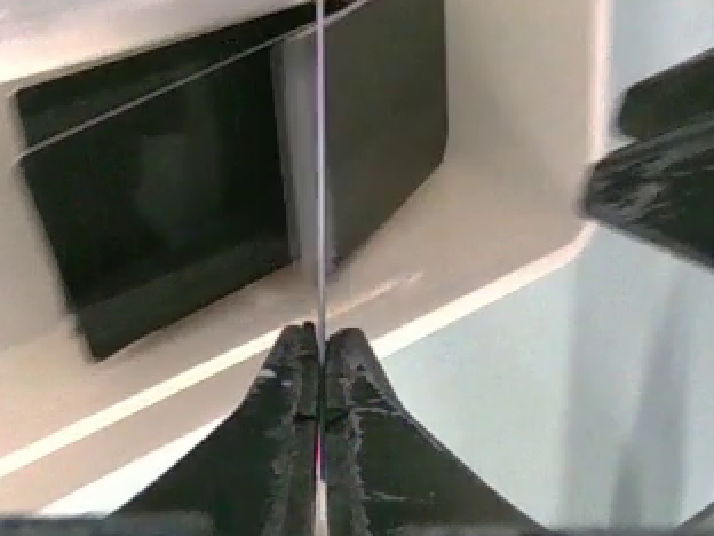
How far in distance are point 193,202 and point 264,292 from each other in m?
0.035

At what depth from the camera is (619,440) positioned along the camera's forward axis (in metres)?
0.458

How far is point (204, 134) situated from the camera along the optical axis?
0.707ft

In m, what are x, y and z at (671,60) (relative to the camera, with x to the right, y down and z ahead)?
(0.123, -0.082, 0.386)

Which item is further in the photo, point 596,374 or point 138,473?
point 596,374

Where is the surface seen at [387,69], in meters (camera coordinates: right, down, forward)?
(0.008, -0.051, 0.253)

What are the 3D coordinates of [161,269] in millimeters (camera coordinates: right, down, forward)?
(-45, 0, 225)

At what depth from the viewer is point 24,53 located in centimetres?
16.2

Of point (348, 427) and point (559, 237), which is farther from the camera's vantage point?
point (559, 237)

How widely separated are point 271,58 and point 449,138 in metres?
0.090

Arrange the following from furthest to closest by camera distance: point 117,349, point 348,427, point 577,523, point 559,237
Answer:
1. point 577,523
2. point 559,237
3. point 117,349
4. point 348,427

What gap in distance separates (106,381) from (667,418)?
334 mm

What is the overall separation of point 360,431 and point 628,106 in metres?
0.151

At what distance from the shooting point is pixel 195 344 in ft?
0.761

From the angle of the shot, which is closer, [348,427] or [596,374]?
[348,427]

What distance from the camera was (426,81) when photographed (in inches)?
10.83

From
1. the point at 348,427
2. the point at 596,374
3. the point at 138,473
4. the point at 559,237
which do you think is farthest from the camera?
the point at 596,374

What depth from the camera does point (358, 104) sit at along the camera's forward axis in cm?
24.2

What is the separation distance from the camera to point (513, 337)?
0.379 metres

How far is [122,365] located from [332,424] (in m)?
0.134

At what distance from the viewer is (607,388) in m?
0.434

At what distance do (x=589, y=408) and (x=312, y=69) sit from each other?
26.3cm

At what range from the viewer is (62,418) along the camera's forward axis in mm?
213
